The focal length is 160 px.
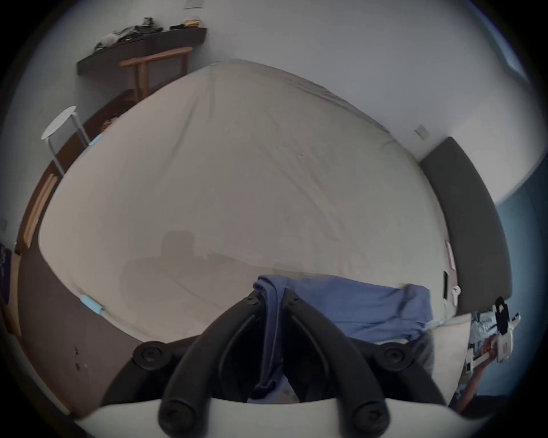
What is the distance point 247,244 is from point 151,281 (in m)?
0.185

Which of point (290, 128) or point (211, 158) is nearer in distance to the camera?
point (211, 158)

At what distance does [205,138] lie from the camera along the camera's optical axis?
0.357 metres

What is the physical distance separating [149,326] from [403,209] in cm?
91.7

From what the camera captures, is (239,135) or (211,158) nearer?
(211,158)

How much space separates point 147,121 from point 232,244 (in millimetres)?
441

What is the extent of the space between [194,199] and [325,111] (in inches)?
31.11

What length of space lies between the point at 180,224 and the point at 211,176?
4.75 inches

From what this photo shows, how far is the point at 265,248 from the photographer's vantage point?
0.301 meters

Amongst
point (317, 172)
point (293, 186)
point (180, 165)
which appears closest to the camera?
point (180, 165)

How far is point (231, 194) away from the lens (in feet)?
1.054

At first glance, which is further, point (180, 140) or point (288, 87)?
point (288, 87)

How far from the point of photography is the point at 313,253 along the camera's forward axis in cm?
33.3

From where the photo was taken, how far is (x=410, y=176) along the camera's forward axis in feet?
2.792

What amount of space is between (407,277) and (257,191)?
0.589m

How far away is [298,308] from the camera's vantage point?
0.080 metres

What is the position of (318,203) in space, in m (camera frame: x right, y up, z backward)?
(0.110, 0.040, -0.393)

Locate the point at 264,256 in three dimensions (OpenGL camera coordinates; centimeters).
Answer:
(-1.8, -6.8, -29.4)

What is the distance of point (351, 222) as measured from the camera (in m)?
0.413

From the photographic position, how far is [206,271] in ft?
0.809

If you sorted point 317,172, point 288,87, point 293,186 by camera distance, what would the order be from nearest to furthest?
point 293,186 < point 317,172 < point 288,87

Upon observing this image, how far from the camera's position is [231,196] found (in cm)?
31.8

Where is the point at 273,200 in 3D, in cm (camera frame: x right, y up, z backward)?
(-0.2, 4.1, -34.9)
